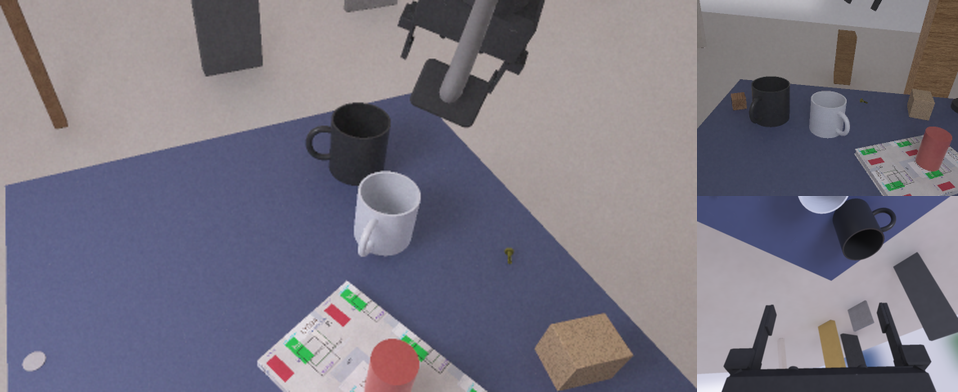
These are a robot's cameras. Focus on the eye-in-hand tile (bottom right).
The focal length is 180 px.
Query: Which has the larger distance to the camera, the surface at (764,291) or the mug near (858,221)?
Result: surface at (764,291)
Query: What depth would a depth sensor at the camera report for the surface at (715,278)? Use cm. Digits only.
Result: 140
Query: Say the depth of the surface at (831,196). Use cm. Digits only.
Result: 31
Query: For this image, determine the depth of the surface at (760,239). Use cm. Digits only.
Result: 41
